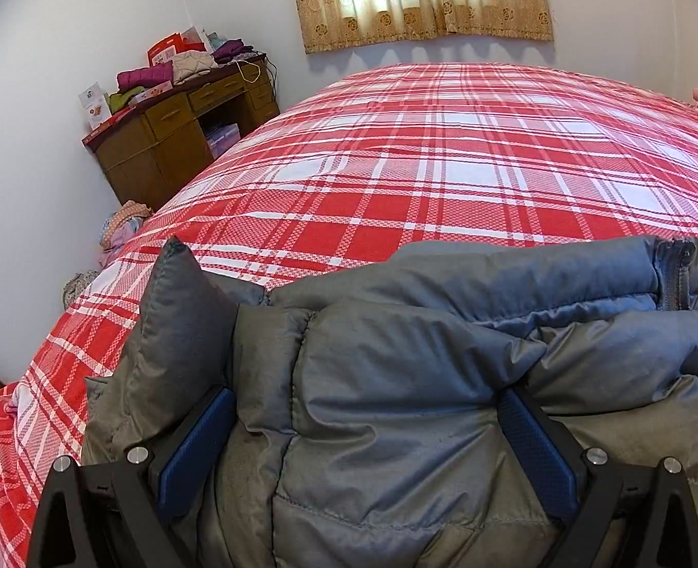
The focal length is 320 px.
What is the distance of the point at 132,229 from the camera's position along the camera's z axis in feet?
4.45

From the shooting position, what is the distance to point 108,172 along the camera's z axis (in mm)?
1436

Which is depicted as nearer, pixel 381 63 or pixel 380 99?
pixel 380 99

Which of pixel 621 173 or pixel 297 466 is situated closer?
pixel 297 466

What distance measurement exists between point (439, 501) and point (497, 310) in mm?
60

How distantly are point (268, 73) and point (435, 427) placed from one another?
8.283 feet

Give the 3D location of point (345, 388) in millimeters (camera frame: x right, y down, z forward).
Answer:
(-1, 29, 85)

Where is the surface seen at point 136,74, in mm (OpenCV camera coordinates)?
(-1191, -1165, 1183)

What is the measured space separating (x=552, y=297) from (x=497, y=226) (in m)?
0.11

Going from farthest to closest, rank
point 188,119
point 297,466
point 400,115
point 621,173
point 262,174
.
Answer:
point 188,119, point 400,115, point 262,174, point 621,173, point 297,466

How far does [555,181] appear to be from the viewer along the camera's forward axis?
0.22 m

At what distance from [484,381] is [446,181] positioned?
0.19 meters

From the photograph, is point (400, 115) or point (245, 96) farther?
point (245, 96)

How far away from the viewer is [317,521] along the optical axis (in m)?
0.07

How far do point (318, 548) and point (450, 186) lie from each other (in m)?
0.24

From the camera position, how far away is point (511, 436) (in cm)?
8.1

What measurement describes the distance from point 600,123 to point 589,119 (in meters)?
0.02

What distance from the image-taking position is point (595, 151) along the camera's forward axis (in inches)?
9.99

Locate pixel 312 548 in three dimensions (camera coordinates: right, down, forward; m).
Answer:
(-0.010, 0.067, 0.061)

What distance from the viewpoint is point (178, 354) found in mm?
87

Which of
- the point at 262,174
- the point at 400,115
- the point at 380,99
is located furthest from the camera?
the point at 380,99

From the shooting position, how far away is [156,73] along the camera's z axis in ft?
4.12

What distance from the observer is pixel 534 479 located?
0.06 metres
